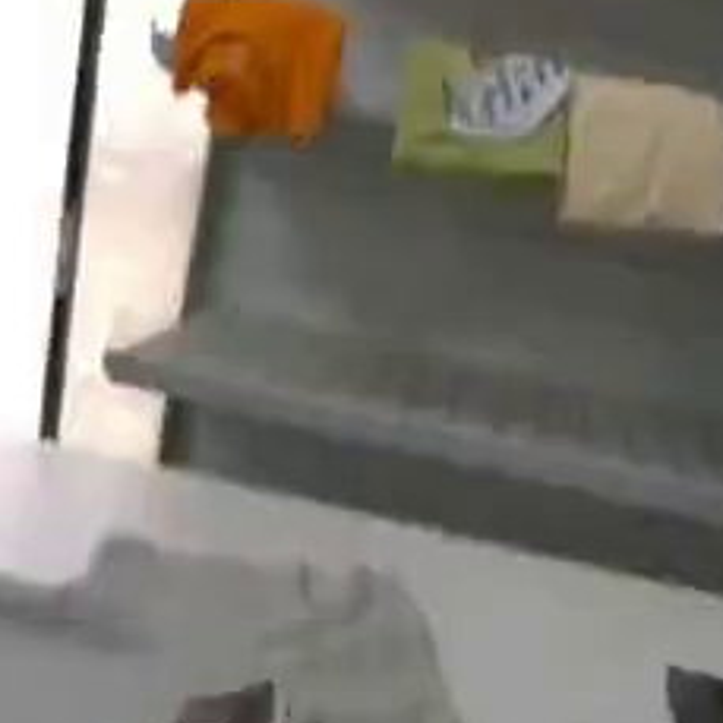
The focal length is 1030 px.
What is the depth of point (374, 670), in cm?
48.1
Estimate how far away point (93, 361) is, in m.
1.818
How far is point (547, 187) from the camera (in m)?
1.129
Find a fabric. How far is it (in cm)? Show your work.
Location: (437, 143)
Edge pixels: (402, 101), (565, 123)
Size in the image = sqrt((565 - 402)^2 + (123 - 101)^2) = 164 px
Actual size ≈ 17.8 cm
Depth = focal length * actual size / size in the image = 1030 * 17.8 / 164 = 111.8 cm
